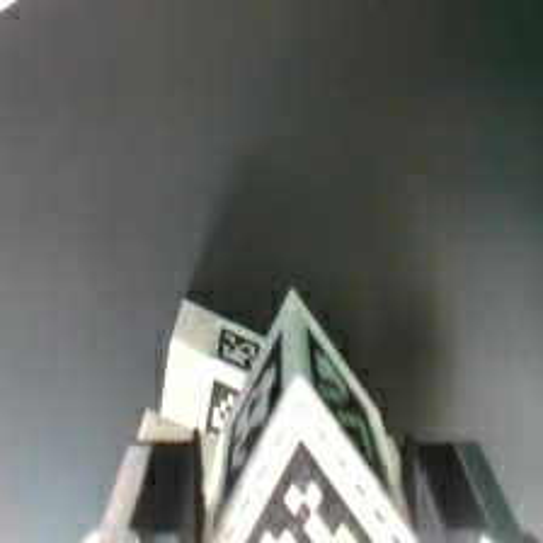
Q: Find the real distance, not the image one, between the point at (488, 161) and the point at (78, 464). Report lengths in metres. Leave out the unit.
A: 0.225
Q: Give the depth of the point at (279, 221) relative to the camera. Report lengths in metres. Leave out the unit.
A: 0.189
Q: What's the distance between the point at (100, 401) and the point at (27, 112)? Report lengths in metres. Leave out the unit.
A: 0.084
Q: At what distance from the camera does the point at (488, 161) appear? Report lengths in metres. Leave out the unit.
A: 0.192
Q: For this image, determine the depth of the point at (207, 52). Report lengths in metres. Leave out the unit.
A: 0.176
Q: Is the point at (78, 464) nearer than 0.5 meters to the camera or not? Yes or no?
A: Yes.
